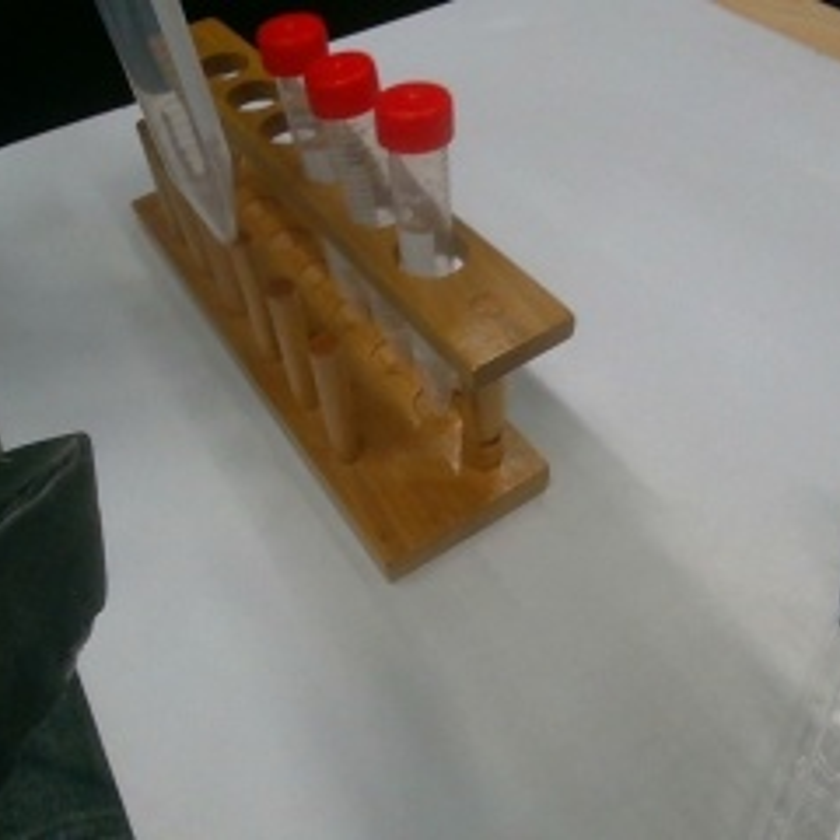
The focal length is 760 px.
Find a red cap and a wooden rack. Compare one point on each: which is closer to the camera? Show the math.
Red cap: pixel (341, 78), depth: about 20.6 cm
Wooden rack: pixel (428, 467), depth: about 26.5 cm
Compare the depths: 20.6 < 26.5
Closer: red cap
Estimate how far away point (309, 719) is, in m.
0.227
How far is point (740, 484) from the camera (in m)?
0.271
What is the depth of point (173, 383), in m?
0.318
